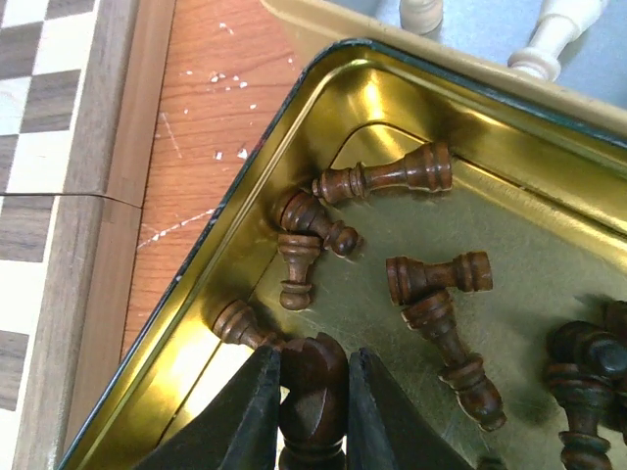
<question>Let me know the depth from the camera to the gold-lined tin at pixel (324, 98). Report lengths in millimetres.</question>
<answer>116 millimetres.</answer>
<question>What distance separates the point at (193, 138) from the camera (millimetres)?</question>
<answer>178 millimetres.</answer>
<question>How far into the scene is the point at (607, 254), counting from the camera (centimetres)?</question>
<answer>11.8 centimetres.</answer>
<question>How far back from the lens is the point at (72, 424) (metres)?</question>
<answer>0.146 metres.</answer>
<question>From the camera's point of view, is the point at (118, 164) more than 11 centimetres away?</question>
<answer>Yes.</answer>
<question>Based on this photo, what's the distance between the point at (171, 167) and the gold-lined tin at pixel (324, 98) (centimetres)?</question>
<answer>9.4 centimetres.</answer>
